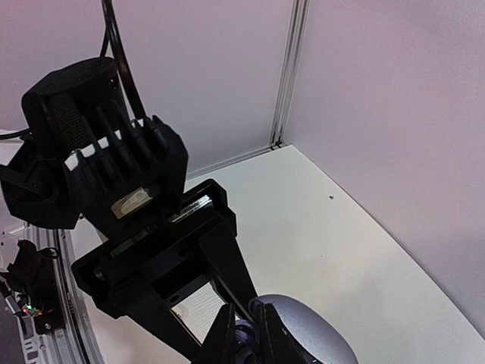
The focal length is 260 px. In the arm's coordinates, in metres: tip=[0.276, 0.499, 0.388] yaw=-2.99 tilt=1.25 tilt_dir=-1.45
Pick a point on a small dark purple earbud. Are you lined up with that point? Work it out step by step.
Small dark purple earbud: at (245, 347)
Where the gripper would land if it went straight down: (243, 325)
Error right in the image ≈ 0.000 m
Error up in the image ≈ -0.011 m
Image right, in the arm's axes = (cos(yaw), sin(yaw)) = (cos(-2.99), sin(-2.99)) = (-0.989, -0.151)
Image up, in the arm's axes = (-sin(yaw), cos(yaw)) = (0.151, -0.989)
Move = error right * image right + error up * image up = 0.000 * (-0.989, -0.151) + (-0.011) * (0.151, -0.989) = (-0.002, 0.011) m
New position = tip + move = (0.276, 0.499) + (-0.002, 0.011) = (0.274, 0.510) m
Distance to move = sqrt((-0.002)^2 + 0.011^2) = 0.011 m
Lined up (within 0.02 m)? 0.011 < 0.02, so yes
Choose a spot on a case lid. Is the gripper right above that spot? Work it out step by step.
Case lid: at (307, 334)
Where the gripper would land if it went straight down: (243, 325)
Error right in the image ≈ 0.024 m
Error up in the image ≈ -0.010 m
Image right, in the arm's axes = (cos(yaw), sin(yaw)) = (cos(-2.99), sin(-2.99)) = (-0.989, -0.151)
Image up, in the arm's axes = (-sin(yaw), cos(yaw)) = (0.151, -0.989)
Move = error right * image right + error up * image up = 0.024 * (-0.989, -0.151) + (-0.010) * (0.151, -0.989) = (-0.025, 0.006) m
New position = tip + move = (0.276, 0.499) + (-0.025, 0.006) = (0.251, 0.505) m
Distance to move = sqrt((-0.025)^2 + 0.006^2) = 0.026 m
Lined up (within 0.02 m)? 0.026 >= 0.02, so no
